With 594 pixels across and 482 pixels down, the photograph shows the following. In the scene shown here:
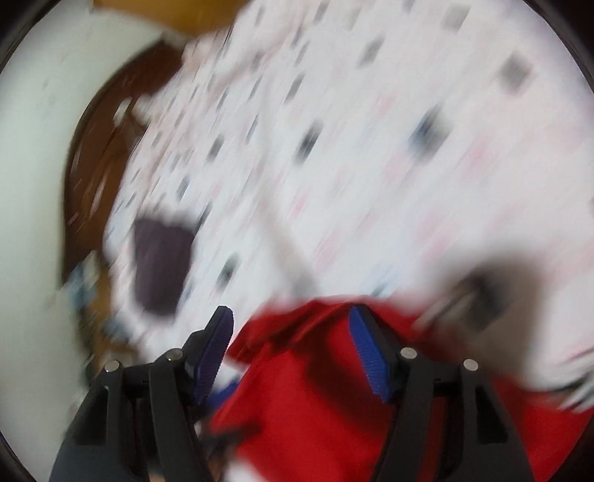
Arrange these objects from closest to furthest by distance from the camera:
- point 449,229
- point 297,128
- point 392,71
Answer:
point 449,229
point 392,71
point 297,128

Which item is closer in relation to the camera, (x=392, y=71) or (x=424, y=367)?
(x=424, y=367)

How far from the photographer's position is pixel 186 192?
1.436ft

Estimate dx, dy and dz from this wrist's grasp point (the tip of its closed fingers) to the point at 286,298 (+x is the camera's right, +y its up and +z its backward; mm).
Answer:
(-4, -5, -63)

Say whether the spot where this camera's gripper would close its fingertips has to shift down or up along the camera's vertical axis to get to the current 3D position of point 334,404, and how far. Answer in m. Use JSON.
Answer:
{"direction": "down", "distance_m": 0.068}

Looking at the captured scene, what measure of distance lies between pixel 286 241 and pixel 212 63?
2.260 ft

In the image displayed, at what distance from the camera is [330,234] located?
18.2 centimetres

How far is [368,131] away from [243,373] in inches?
10.15

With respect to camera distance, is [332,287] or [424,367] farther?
[332,287]

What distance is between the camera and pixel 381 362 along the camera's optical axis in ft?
0.238

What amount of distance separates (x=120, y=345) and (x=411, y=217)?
3.617 ft

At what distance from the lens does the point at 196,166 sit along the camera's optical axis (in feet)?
1.463

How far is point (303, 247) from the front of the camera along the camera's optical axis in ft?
0.656

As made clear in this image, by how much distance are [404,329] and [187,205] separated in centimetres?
43.0

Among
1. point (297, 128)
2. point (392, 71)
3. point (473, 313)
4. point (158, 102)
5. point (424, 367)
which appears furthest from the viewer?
point (158, 102)

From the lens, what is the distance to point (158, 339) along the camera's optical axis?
379mm

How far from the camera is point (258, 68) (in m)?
0.403

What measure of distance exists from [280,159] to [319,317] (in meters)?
0.181

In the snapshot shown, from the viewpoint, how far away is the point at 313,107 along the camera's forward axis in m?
0.229

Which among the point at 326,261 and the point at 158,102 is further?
the point at 158,102

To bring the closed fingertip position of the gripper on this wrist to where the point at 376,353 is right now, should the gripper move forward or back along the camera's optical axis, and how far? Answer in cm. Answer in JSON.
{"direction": "back", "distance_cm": 5.1}

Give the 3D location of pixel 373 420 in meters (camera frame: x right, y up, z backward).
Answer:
(0.053, -0.109, -0.108)

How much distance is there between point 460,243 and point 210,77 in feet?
2.367

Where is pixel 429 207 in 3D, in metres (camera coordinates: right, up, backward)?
(0.090, 0.027, -0.126)

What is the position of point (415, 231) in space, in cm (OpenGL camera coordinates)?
(8.1, 1.2, -13.2)

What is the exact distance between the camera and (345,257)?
16.7 centimetres

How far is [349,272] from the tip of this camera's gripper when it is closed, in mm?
57
